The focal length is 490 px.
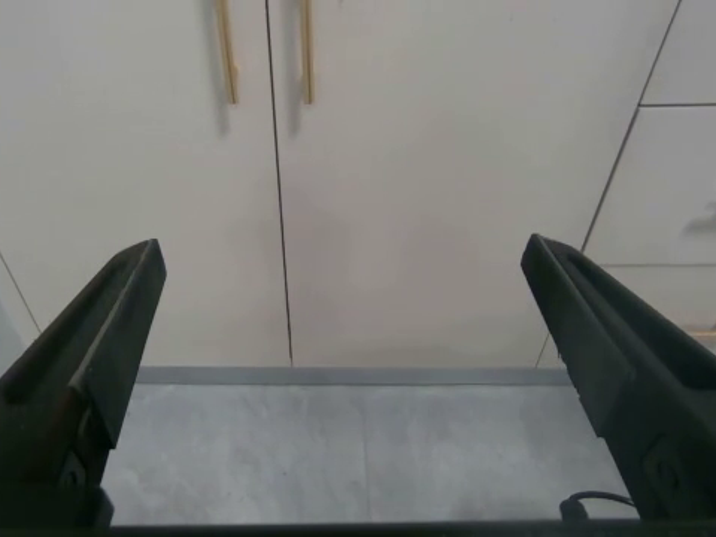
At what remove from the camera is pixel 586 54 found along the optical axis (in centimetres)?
53.1

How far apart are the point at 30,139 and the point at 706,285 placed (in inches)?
36.05

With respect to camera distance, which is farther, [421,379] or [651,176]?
[421,379]

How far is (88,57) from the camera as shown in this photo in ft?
1.615

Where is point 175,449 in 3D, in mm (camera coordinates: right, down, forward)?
(-305, 303, 777)

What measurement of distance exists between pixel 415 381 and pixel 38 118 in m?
0.721

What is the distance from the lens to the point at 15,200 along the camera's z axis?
23.02 inches

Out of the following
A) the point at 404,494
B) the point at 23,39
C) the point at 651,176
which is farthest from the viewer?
the point at 404,494

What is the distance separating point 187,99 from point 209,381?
54.5 centimetres

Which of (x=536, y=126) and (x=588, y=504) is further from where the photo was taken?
(x=588, y=504)

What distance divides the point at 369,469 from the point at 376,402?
0.132m

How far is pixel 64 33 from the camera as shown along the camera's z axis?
0.478 m

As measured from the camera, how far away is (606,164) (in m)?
0.607

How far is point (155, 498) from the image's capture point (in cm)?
71.2

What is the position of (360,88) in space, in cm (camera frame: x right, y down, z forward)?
(0.1, -19.5, 53.3)

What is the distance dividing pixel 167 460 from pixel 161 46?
0.620m

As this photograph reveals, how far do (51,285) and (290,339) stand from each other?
1.193 ft

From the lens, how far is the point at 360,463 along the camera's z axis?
30.92 inches

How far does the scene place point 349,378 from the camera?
901 millimetres

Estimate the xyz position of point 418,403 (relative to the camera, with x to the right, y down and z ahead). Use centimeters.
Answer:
(10.6, 24.4, 88.6)

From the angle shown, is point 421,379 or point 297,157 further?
point 421,379

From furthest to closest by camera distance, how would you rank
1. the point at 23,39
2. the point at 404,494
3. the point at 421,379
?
the point at 421,379 > the point at 404,494 > the point at 23,39

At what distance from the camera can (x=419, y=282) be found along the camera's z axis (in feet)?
2.298
